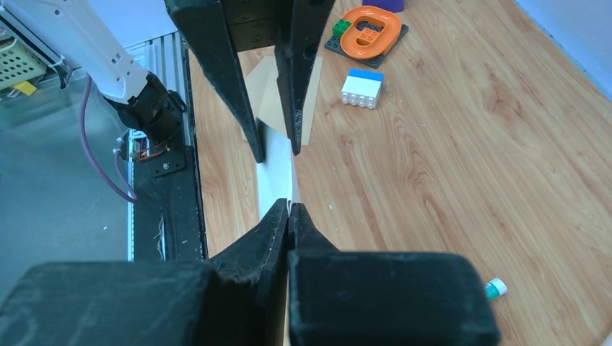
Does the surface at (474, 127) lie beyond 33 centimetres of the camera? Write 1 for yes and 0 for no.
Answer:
1
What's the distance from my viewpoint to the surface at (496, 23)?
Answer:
Around 62.0 centimetres.
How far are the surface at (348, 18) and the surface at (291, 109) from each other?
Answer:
It comes to 55.2 centimetres.
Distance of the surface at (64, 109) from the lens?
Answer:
Somewhere near 71.1 centimetres.
